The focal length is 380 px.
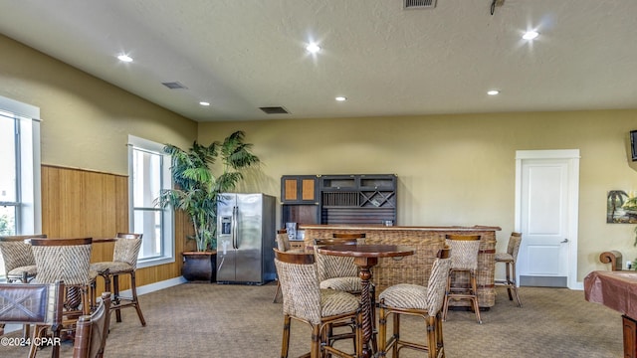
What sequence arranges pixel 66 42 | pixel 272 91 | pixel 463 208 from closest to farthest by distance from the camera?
pixel 66 42 < pixel 272 91 < pixel 463 208

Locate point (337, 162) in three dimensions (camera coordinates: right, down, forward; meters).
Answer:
(0.38, -0.32, 7.41)

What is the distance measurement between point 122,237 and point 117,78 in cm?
219

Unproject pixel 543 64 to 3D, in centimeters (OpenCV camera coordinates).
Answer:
(261, -133, 442)

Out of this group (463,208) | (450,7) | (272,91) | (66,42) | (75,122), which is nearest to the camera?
(450,7)

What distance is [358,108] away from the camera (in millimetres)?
6695

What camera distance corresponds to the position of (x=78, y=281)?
334 cm

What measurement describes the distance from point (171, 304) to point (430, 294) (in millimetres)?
3882

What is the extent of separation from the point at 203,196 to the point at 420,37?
4664 mm

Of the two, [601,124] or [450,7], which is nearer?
[450,7]

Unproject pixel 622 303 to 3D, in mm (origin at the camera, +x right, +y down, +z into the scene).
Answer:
(1963, 806, 2463)

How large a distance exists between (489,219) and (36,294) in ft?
22.4

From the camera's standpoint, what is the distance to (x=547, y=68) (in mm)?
4547

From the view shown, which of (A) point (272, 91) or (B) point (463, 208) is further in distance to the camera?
(B) point (463, 208)

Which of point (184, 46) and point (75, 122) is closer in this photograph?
point (184, 46)

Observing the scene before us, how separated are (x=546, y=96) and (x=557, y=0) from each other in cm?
315

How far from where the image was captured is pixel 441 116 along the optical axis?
7094 mm

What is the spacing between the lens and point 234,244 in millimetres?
6742

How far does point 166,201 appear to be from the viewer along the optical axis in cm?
646

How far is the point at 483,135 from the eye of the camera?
22.8ft

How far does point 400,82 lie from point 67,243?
4.20 metres

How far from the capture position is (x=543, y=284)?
667 centimetres

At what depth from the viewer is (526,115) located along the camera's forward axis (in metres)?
6.83
